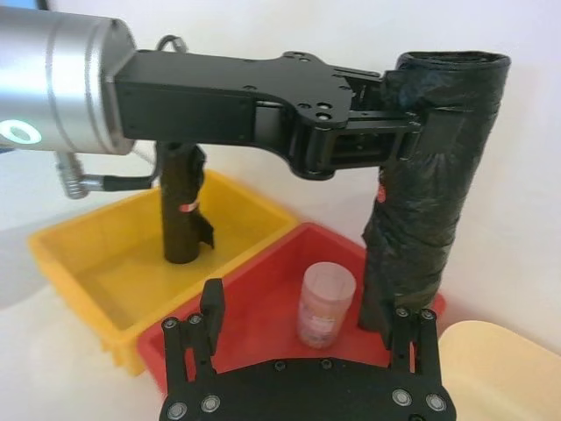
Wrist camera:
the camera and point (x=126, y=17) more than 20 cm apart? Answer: yep
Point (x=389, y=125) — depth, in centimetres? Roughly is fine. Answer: approximately 14 cm
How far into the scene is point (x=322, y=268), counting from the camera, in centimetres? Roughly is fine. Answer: approximately 34 cm
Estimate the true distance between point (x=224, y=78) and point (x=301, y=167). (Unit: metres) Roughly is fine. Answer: approximately 0.05 m
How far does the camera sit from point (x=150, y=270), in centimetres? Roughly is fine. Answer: approximately 42 cm
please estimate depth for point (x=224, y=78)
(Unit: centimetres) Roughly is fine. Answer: approximately 14 cm
